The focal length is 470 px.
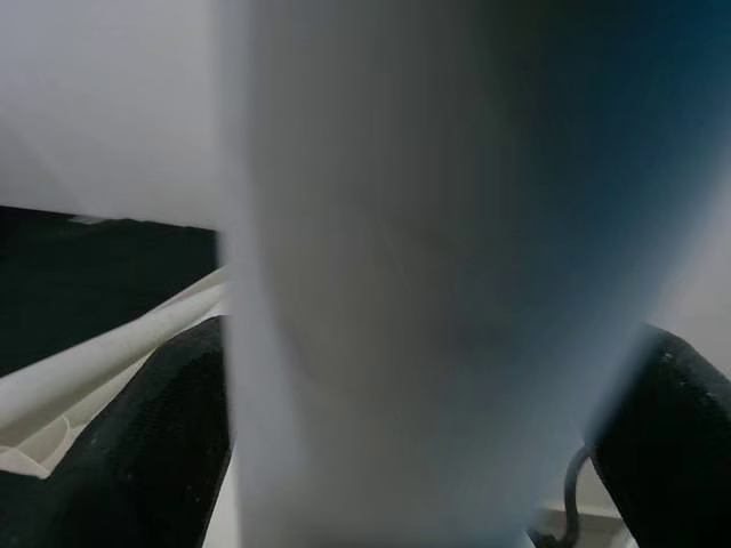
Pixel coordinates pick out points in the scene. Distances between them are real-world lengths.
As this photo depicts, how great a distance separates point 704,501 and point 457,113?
0.06 m

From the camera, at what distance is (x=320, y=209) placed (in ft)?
0.26

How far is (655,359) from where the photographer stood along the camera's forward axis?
0.219 feet

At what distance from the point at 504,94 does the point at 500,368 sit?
3.7 centimetres

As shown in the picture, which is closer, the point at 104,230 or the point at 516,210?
the point at 516,210

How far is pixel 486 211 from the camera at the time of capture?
0.204ft

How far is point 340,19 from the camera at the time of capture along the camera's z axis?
7.9cm

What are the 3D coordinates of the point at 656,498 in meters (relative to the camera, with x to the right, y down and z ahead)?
(0.043, 0.033, 0.070)

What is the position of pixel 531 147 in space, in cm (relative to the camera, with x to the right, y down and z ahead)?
(2.1, -1.7, 6.2)

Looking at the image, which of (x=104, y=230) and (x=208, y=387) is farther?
(x=104, y=230)

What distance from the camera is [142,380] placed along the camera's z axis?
2.73 inches

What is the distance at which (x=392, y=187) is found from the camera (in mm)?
67

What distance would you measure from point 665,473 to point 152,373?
0.259ft

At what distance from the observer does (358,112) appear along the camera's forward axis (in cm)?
7.1

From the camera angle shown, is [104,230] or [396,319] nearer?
[396,319]

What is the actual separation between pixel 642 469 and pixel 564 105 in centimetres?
5.7

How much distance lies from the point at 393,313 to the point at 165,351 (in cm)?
3.9

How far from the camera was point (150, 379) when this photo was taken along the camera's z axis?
69 mm

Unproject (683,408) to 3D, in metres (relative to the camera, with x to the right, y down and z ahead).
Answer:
(0.045, 0.019, 0.067)

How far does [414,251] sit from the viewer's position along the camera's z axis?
6.4 cm

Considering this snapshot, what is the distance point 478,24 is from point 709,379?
0.06 meters
